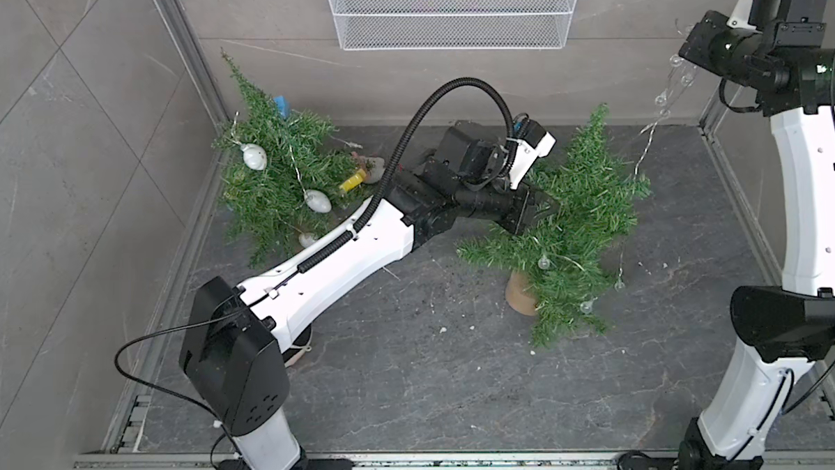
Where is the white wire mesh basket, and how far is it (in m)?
(387, 12), 0.899 m
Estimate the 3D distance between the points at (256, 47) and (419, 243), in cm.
73.1
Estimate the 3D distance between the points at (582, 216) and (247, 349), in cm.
49.6
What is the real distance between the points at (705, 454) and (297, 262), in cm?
57.5
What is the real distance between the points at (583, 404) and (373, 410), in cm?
34.3
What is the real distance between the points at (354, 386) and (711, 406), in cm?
53.6
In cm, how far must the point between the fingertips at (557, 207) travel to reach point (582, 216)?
4.1
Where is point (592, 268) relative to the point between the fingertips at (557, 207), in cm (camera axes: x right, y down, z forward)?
3.8, 8.1, -4.1
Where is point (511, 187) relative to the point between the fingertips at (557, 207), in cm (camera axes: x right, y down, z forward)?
-7.5, -3.1, -6.5
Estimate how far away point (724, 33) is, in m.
0.633
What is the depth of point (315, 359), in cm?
87.6
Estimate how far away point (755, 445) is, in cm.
62.1
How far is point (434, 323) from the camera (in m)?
0.918
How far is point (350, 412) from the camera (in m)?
0.821
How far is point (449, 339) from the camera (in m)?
0.899
